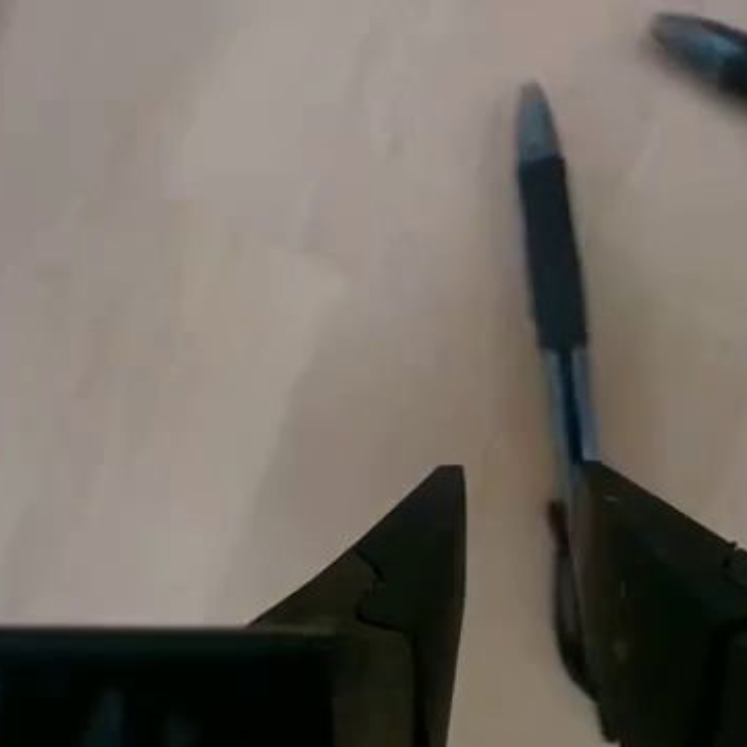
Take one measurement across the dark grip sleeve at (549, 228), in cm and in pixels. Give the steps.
Physical size: about 3.9 cm
Edges: (542, 161), (563, 349)
Size in pixels = sqrt((563 - 542)^2 + (349 - 161)^2) = 189 px
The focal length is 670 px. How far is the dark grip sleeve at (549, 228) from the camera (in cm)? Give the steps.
Depth = focal length * physical size / size in pixels = 670 * 3.9 / 189 = 13.8 cm
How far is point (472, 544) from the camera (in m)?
0.151
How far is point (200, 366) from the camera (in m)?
0.150
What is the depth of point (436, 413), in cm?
14.9
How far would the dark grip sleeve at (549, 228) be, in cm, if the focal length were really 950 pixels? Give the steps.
Depth = focal length * physical size / size in pixels = 950 * 3.9 / 189 = 19.6 cm
